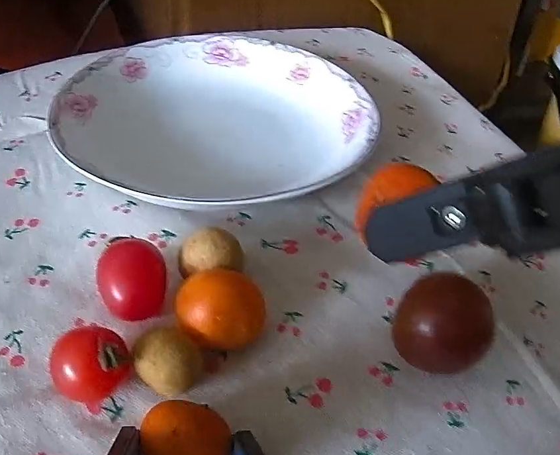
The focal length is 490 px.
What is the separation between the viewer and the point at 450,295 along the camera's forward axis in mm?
179

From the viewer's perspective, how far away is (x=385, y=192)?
0.528ft

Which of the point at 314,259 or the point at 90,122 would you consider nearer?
the point at 314,259

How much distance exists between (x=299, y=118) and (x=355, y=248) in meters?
0.105

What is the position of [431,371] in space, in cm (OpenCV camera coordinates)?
(6.2, 5.4, 18.5)

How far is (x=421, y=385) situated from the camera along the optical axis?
19.1 cm

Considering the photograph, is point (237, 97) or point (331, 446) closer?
point (331, 446)

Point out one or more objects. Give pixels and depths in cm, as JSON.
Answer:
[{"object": "tangerine", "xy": [186, 440], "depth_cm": 13.3}]

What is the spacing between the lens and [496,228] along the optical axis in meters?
0.089

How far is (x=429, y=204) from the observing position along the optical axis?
13.0 cm

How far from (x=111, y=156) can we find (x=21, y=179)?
0.182 feet

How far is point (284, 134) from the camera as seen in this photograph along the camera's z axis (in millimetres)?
299

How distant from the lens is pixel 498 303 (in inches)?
9.01

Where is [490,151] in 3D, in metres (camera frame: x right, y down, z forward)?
(0.151, -0.058, 0.327)

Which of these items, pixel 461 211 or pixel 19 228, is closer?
pixel 461 211

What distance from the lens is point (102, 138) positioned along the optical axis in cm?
26.8

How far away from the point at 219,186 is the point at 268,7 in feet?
0.747

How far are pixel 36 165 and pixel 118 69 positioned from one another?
0.088 meters
